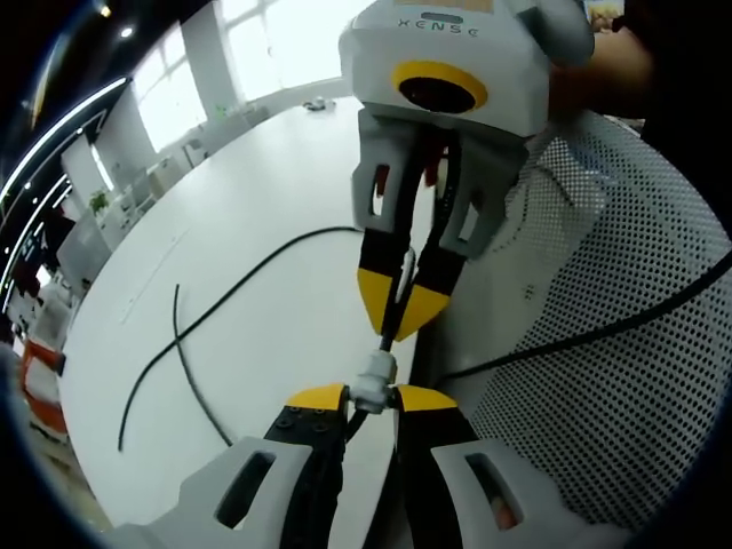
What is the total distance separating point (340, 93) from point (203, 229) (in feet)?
6.814

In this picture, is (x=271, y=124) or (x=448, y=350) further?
(x=271, y=124)

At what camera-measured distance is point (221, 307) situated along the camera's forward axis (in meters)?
0.302

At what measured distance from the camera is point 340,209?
1.328 ft

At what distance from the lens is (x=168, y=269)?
0.390m

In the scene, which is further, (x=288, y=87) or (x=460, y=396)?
(x=288, y=87)

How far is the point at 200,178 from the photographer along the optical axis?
0.755 meters

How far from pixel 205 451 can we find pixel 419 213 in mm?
445

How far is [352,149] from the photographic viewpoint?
1.967 feet

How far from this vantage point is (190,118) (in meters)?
1.976

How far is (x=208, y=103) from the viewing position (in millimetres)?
1762

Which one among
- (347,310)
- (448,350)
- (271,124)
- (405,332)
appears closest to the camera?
(405,332)

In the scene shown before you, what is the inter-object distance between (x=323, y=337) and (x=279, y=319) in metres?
0.065

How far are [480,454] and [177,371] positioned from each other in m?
0.361

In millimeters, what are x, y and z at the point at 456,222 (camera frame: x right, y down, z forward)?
(42, -26, 108)

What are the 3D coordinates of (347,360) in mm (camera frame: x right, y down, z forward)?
(-22, 85, 234)

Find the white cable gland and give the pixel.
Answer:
(374, 383)

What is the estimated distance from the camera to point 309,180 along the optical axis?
50.6cm
